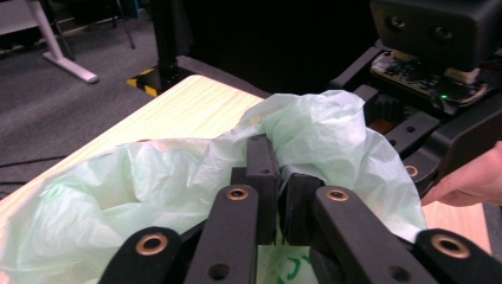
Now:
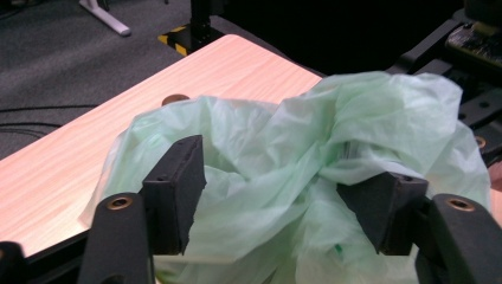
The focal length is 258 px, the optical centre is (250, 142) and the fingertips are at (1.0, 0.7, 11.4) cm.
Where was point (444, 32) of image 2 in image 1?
[367, 59]
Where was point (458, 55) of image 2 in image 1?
[383, 80]
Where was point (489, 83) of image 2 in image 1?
[413, 106]
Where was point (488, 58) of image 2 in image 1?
[407, 83]
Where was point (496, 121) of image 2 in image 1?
[424, 147]
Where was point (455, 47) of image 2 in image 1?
[379, 73]
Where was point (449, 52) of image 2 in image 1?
[375, 78]
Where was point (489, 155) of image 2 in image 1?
[424, 181]
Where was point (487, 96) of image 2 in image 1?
[413, 120]
